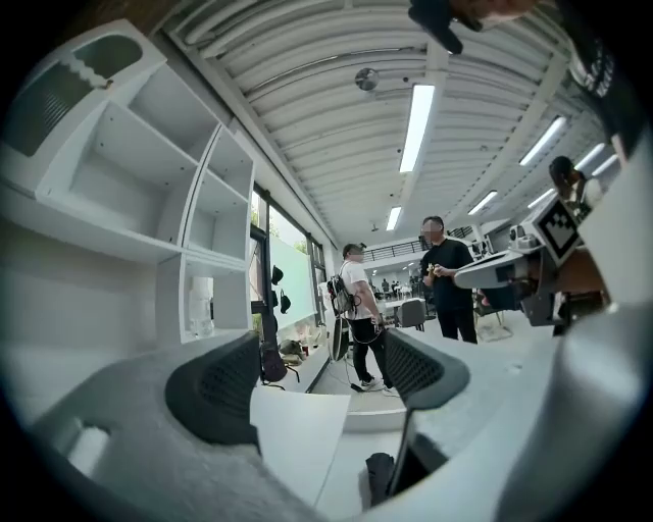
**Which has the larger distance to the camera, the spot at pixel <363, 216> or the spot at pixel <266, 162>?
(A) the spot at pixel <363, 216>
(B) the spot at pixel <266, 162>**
(A)

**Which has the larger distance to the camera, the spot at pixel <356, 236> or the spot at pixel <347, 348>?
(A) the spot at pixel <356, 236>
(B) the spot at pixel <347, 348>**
(A)

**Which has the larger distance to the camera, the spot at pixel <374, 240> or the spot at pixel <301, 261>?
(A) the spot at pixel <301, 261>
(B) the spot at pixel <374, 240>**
(B)

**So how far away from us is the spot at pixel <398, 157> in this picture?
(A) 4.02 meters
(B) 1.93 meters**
(B)

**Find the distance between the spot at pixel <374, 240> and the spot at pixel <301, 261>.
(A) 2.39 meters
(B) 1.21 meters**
(A)

